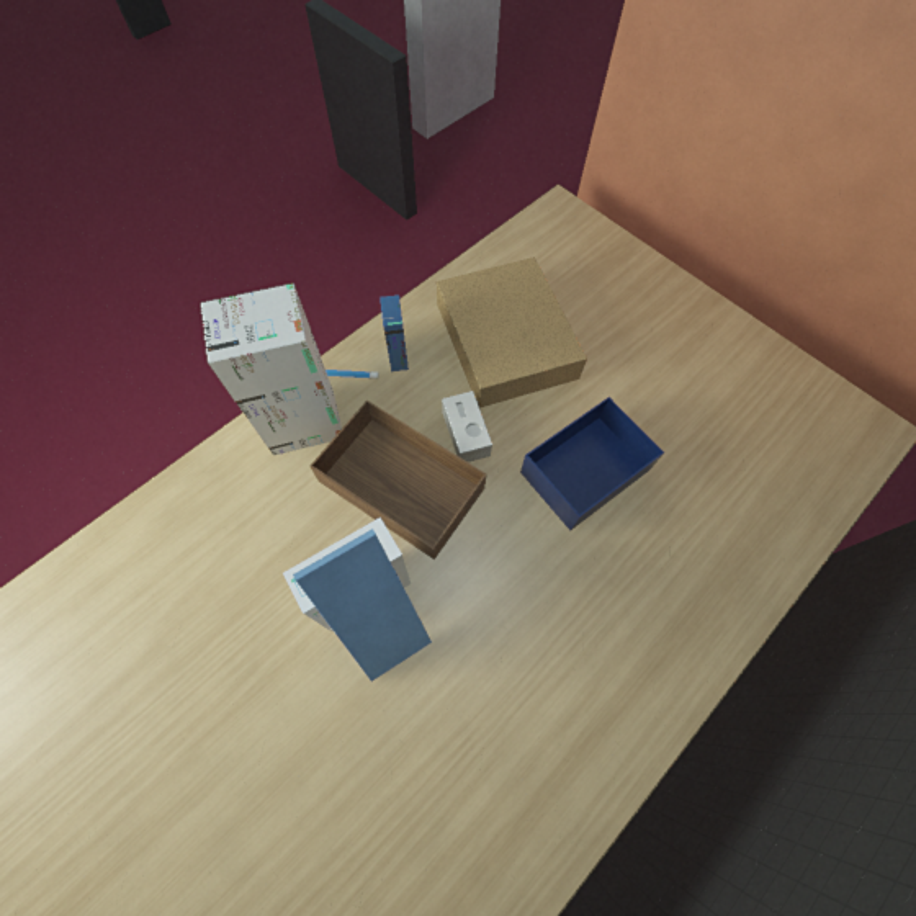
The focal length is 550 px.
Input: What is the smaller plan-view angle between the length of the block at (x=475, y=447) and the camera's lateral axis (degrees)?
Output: 73°
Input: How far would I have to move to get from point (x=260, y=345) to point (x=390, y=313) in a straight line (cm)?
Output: 19.1 cm
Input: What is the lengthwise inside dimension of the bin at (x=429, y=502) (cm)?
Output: 16.7 cm
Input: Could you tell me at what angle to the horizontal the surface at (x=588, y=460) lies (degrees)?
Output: 0°
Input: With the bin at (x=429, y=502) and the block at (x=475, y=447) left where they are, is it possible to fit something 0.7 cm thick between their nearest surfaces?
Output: yes
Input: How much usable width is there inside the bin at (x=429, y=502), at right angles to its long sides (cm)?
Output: 10.1 cm
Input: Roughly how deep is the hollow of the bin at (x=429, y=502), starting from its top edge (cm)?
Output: 4.4 cm
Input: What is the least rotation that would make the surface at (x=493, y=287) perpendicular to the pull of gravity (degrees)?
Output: 0°
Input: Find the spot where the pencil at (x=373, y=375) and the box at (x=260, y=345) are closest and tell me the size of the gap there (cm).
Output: 2.1 cm
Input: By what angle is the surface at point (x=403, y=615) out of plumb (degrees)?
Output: 25°
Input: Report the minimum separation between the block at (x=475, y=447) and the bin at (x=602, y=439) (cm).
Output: 4.2 cm
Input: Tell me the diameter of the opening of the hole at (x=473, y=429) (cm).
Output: 2.0 cm
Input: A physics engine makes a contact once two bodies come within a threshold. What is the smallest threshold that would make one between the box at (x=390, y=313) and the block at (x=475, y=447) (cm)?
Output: 7.9 cm
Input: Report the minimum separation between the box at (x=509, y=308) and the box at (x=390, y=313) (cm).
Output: 6.1 cm
